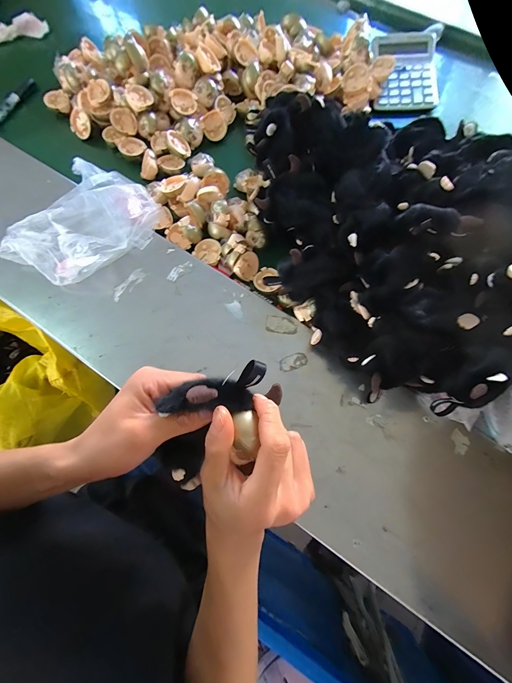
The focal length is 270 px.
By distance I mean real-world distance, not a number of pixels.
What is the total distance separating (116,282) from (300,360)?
0.324m

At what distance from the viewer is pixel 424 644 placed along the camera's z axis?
0.816 metres

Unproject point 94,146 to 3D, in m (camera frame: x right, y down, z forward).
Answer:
(-0.332, -0.399, 0.564)

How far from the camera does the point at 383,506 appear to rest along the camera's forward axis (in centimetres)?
35.8

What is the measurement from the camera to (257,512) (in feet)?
0.602

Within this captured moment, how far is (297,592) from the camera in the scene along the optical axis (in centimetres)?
63.3

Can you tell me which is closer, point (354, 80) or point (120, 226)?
point (120, 226)

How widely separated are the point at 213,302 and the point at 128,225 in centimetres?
20.4

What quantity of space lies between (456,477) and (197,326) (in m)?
0.416

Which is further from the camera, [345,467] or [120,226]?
[120,226]

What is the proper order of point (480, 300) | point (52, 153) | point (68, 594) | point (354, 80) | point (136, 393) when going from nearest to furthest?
point (136, 393) < point (68, 594) < point (480, 300) < point (354, 80) < point (52, 153)

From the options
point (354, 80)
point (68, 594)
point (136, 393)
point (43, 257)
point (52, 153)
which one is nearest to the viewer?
point (136, 393)

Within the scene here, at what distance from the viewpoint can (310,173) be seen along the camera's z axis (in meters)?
0.414

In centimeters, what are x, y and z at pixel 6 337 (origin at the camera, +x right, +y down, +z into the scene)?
(-72.1, -1.0, 79.3)

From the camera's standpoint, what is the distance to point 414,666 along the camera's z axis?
713 mm

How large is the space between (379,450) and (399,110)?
2.259 feet

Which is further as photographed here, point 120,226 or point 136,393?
point 120,226

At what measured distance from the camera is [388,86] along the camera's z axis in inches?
23.02

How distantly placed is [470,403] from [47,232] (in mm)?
664

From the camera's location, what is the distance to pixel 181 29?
0.589 meters

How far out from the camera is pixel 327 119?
387mm

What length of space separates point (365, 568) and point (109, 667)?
11.07 inches

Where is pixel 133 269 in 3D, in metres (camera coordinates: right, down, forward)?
(-0.206, -0.121, 0.461)
